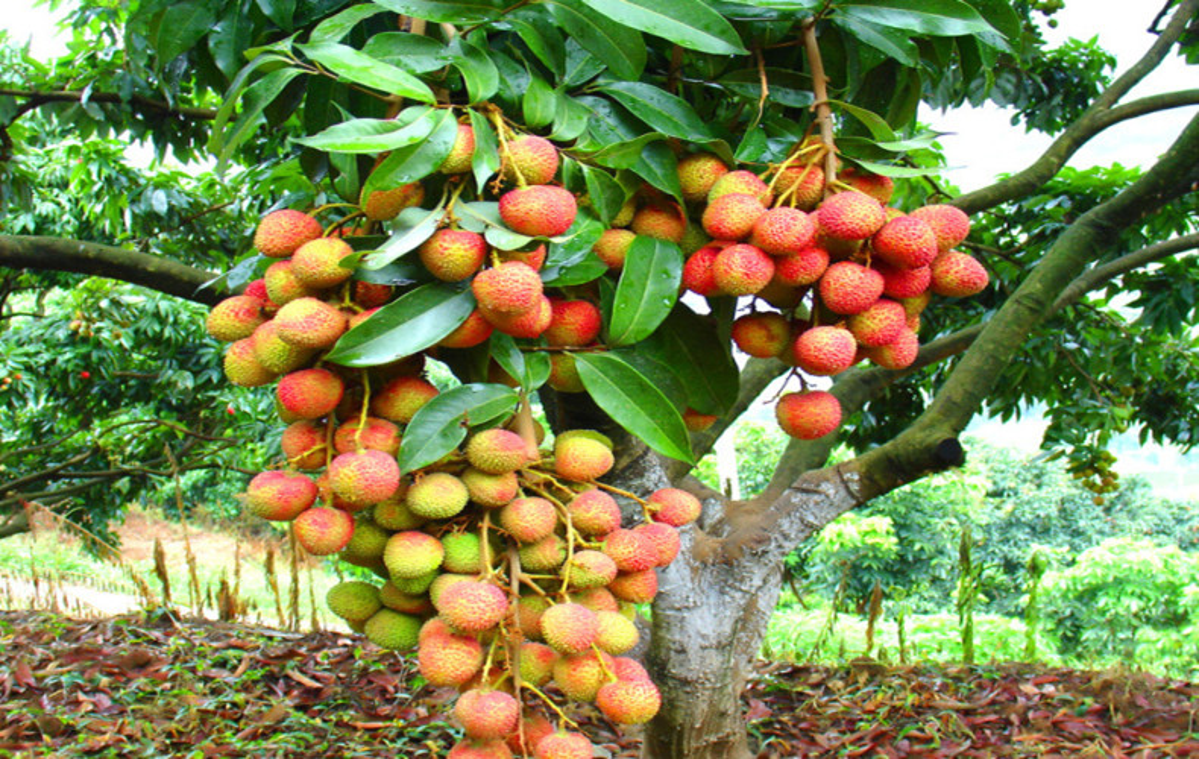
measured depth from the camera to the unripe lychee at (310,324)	556 mm
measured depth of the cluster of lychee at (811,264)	599 mm
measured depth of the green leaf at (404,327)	558 mm
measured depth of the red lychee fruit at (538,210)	554 mm
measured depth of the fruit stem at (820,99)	640 mm
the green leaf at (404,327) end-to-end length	70 mm
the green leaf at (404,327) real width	24 mm
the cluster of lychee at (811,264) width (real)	171 mm
